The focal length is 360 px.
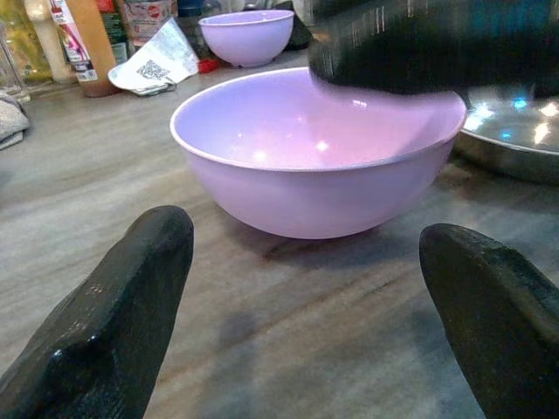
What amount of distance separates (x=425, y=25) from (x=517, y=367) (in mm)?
70

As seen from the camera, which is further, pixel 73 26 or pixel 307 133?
pixel 73 26

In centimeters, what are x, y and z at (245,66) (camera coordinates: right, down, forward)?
(-5.3, -20.7, 51.8)

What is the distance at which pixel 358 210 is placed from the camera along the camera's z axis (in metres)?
0.141

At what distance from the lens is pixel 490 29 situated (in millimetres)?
73

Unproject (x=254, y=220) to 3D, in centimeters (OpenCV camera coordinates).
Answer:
(-1.2, 0.6, 15.9)

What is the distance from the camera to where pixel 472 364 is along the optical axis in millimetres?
78

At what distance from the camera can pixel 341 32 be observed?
0.083 meters

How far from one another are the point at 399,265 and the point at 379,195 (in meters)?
0.053

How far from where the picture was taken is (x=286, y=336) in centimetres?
14.4

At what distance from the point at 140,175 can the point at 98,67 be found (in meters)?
0.258

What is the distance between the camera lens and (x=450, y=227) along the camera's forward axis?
0.092 m

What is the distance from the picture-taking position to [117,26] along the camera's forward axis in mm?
478

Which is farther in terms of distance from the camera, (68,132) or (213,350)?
(68,132)

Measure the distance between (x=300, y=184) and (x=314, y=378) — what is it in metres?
0.071

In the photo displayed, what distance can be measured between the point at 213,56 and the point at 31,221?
386mm

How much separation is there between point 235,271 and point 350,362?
2.80 inches

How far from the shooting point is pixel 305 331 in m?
0.145

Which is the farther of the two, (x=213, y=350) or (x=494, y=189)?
(x=494, y=189)

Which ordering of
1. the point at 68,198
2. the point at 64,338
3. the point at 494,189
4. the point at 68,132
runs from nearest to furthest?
the point at 64,338 < the point at 494,189 < the point at 68,198 < the point at 68,132

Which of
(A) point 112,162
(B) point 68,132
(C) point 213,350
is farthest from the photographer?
(B) point 68,132

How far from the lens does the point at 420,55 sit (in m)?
0.079

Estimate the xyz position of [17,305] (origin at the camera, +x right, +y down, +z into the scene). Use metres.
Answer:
(-0.128, 0.048, 0.169)
